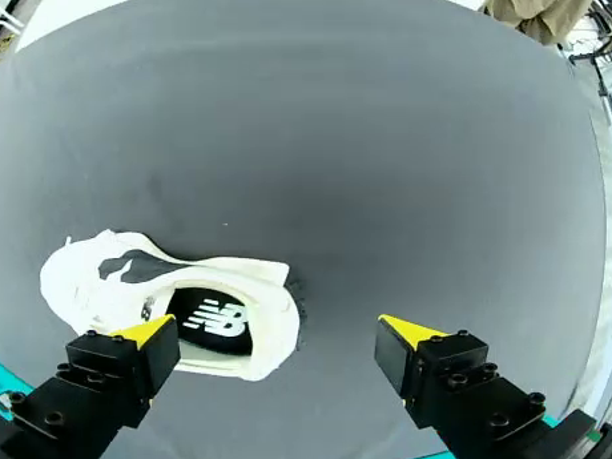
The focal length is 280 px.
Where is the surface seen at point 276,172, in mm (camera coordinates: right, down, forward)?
(-29, -55, 268)

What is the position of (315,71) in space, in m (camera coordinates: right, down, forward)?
(0.014, -0.172, 0.272)

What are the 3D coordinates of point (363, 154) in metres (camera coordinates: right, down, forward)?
(0.059, -0.074, 0.272)

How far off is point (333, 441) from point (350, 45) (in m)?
0.463

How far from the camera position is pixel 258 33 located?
270 mm

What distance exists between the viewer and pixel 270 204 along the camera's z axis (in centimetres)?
26.7

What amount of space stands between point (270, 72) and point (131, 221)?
22.3 centimetres

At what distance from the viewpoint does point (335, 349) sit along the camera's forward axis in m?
0.267

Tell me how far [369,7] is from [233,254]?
0.353 m

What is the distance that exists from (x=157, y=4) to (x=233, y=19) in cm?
13.7

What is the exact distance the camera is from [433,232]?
274 mm

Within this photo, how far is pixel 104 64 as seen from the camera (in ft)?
0.855

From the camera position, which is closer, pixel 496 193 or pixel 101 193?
pixel 101 193

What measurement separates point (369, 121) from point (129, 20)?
0.372 m

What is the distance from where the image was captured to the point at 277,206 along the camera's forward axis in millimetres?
267

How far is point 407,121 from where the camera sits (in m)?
0.275

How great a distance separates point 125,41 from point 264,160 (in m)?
0.277

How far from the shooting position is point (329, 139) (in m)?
0.271

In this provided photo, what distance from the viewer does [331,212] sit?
26.9 centimetres
